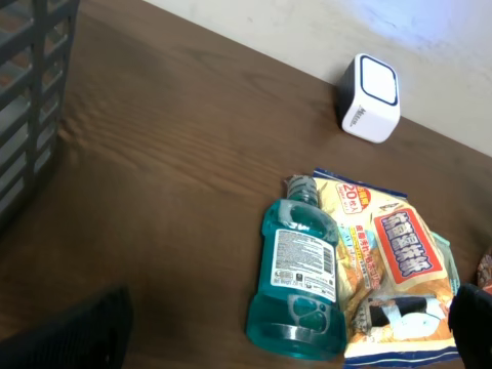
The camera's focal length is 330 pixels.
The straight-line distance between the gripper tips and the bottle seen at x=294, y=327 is 15.2 cm.
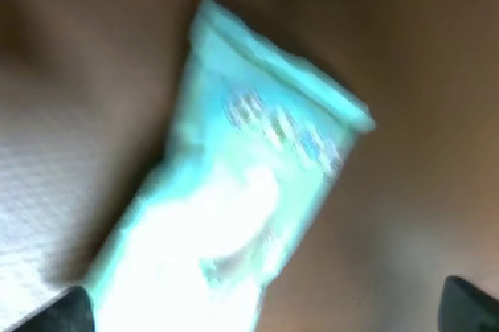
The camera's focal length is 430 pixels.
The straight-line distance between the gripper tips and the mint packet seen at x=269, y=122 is 8.8 cm.
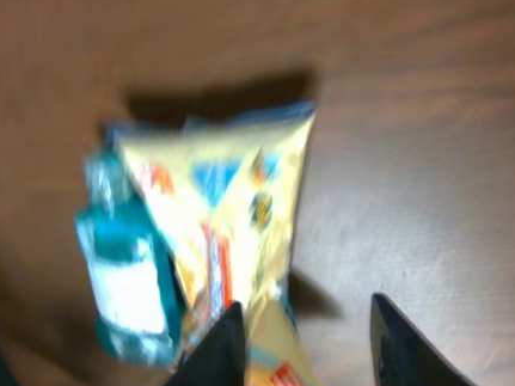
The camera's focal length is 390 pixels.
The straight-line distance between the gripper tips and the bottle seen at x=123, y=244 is 21.5 cm.
